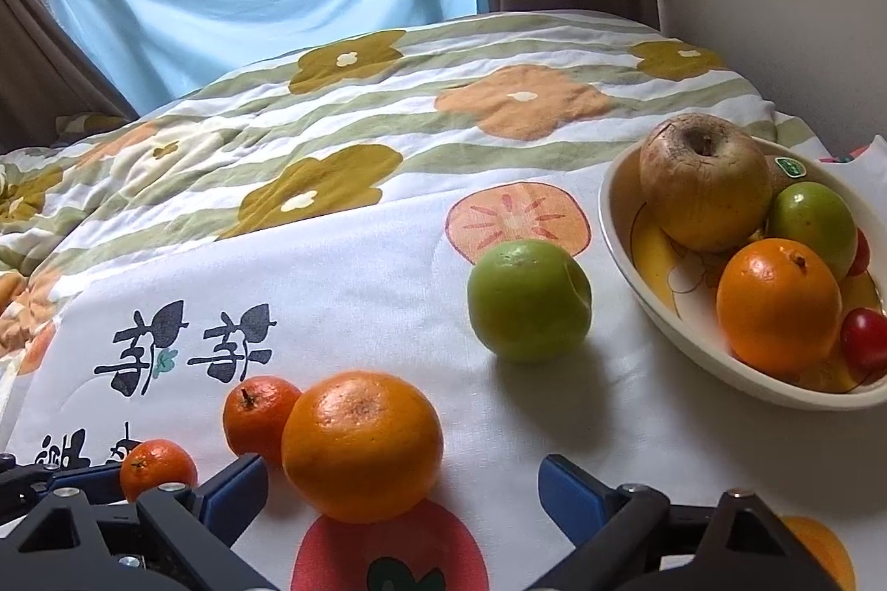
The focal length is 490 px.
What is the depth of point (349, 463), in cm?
15.7
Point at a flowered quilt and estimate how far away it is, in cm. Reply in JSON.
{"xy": [383, 118], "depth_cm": 73.4}
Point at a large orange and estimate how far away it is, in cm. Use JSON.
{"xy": [361, 443], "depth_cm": 15.7}
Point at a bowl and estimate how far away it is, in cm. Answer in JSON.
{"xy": [676, 281], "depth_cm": 21.2}
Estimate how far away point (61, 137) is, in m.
1.24
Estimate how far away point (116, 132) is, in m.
1.08
